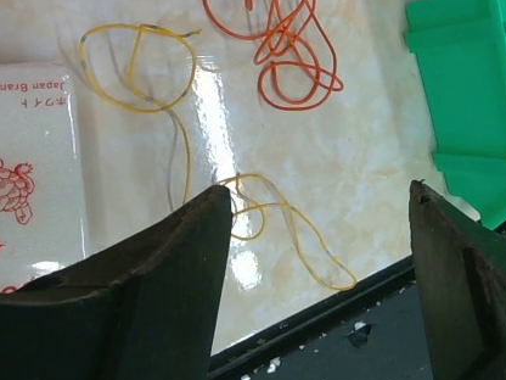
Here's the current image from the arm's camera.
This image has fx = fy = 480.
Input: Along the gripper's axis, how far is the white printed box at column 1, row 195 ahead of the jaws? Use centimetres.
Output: 1.4 centimetres
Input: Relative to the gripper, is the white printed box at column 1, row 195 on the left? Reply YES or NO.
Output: YES
